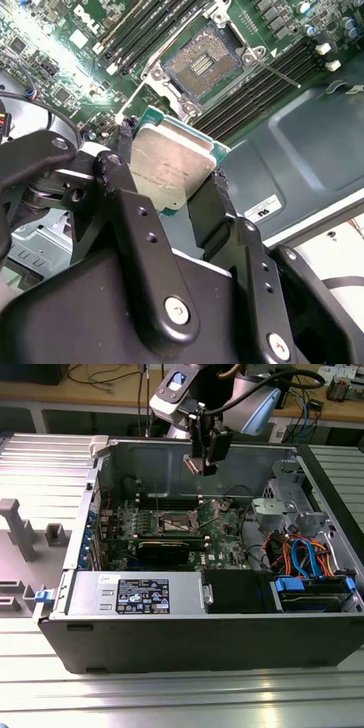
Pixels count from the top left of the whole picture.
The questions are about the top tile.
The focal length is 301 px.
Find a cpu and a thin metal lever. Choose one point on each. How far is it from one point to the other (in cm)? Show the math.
Cpu: at (170, 163), depth ≈ 14.7 cm
Thin metal lever: at (277, 75), depth ≈ 28.7 cm
Difference across the image ≈ 14.8 cm
Depth difference = 28.7 - 14.7 = 14.0 cm
Total distance = √(difference across the image² + depth difference²) = √(14.8² + 14.0²) = 20.4 cm
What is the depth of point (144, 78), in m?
0.29
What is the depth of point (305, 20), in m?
0.26
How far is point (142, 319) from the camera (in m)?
0.06
